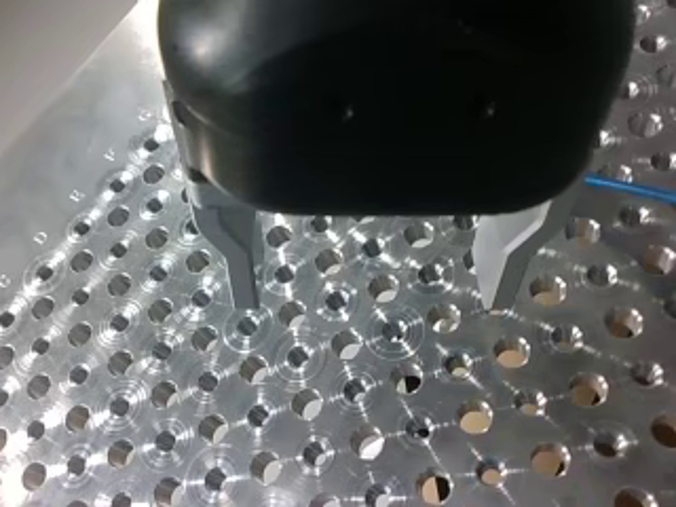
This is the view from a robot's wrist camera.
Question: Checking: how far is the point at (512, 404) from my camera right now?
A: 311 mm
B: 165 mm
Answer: B

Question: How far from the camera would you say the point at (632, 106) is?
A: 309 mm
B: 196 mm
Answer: B

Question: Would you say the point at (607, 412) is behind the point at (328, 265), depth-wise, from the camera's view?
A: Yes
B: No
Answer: B

